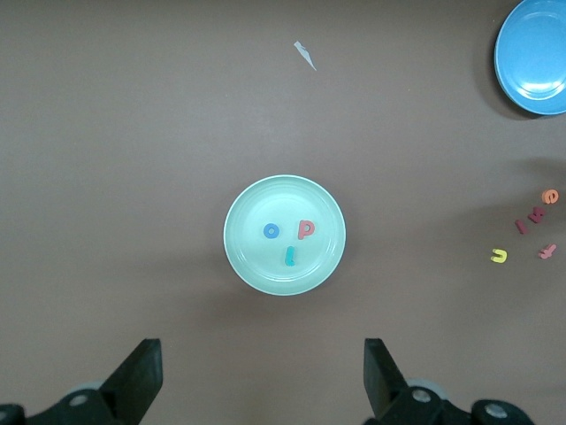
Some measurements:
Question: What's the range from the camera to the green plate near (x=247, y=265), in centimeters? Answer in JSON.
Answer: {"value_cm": 56.7}

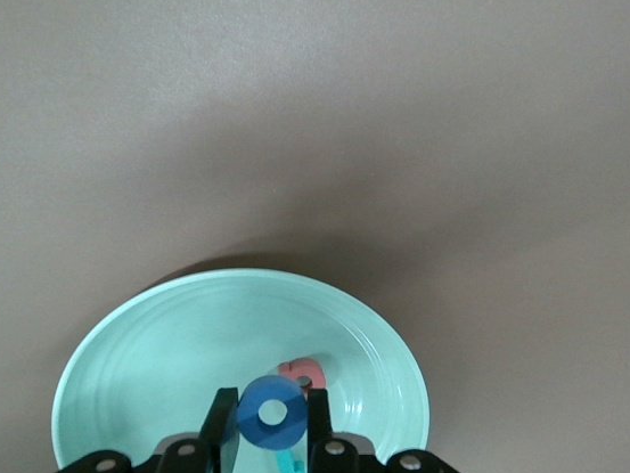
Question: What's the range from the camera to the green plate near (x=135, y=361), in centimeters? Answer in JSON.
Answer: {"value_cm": 23.3}

